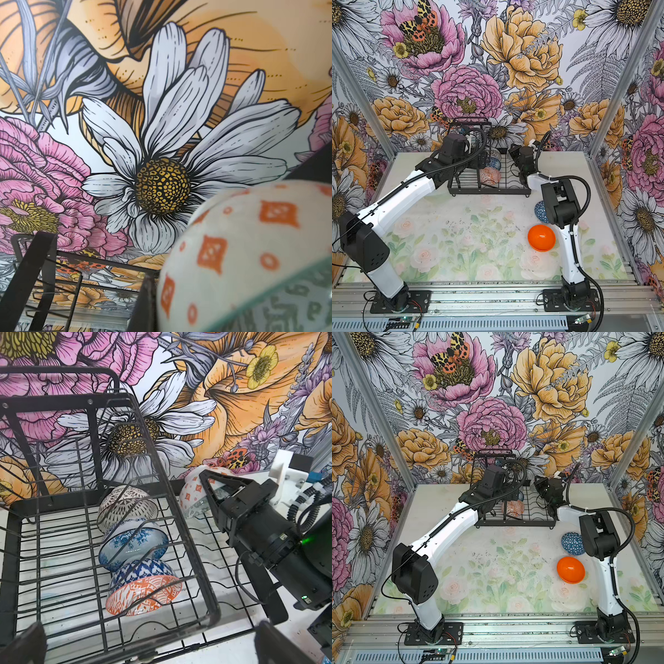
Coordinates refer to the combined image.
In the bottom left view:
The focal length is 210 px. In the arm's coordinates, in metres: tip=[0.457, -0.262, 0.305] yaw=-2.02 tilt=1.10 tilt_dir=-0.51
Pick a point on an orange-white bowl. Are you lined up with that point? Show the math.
Orange-white bowl: at (189, 497)
Going straight down, the gripper lands at: (140, 649)
Gap right in the image ~ 0.083 m
Gap up in the image ~ 0.209 m
Image right, in the arm's axes = (cos(yaw), sin(yaw)) = (cos(-2.02), sin(-2.02)) = (-0.434, -0.901)
Image up, in the arm's axes = (-sin(yaw), cos(yaw)) = (0.901, -0.434)
Move = gap right * image right + gap up * image up = 0.083 * (-0.434, -0.901) + 0.209 * (0.901, -0.434) = (0.152, -0.165) m
New position = tip + move = (0.457, -0.262) + (0.152, -0.165) = (0.609, -0.427) m
Distance to move = sqrt(0.152**2 + (-0.165)**2) = 0.224 m
Lined up (within 0.02 m)? 0.224 >= 0.02, so no
